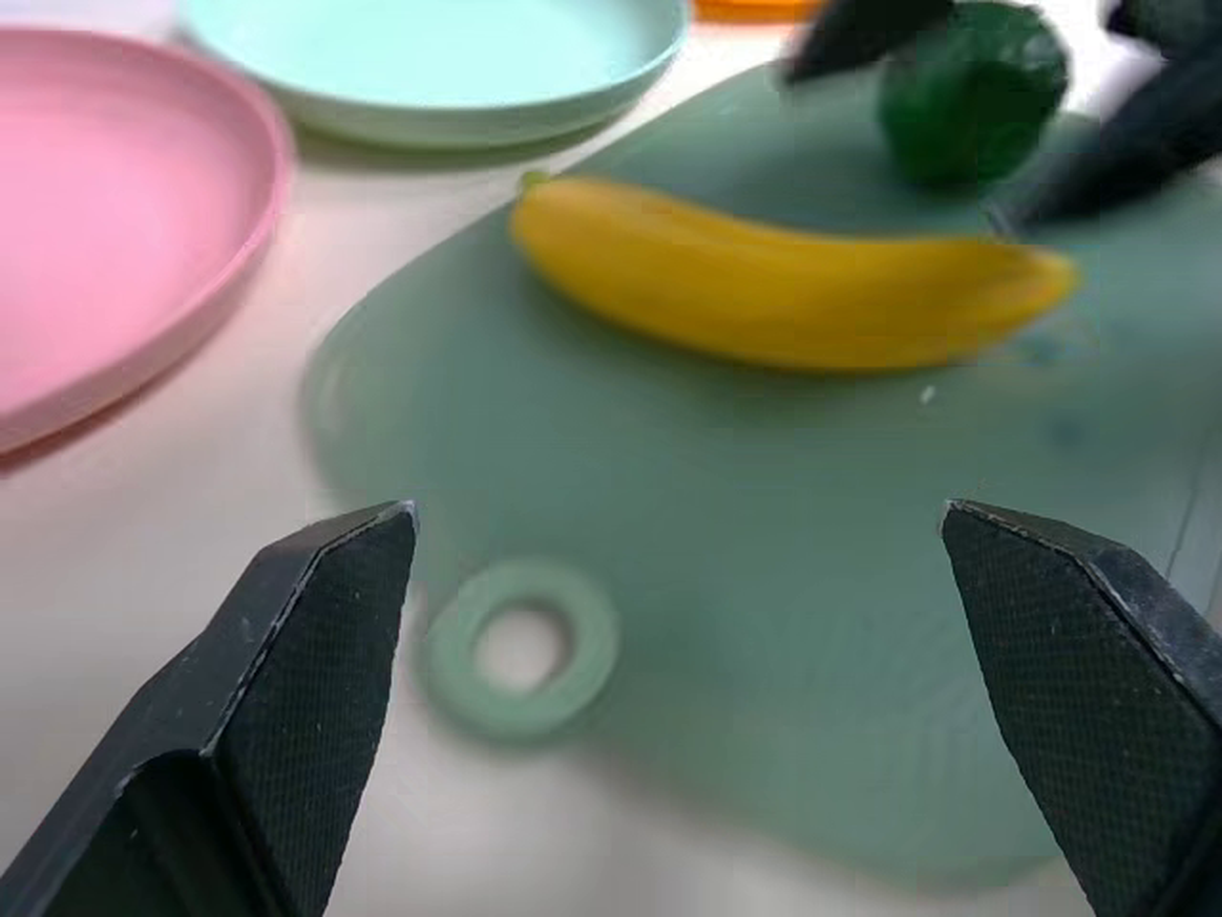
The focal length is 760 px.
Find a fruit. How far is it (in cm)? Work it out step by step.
Position in the image: (697, 277)
Edges: (520, 248), (1020, 324)
Apparent size = sqrt((1020 - 520)^2 + (324 - 248)^2) = 506 px
Real size: about 13.0 cm
Depth = focal length * real size / apparent size = 760 * 13.0 / 506 = 19.5 cm
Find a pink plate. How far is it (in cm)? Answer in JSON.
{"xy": [146, 161], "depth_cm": 24.5}
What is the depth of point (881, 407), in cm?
19.3
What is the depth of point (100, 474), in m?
0.173
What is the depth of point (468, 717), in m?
0.139
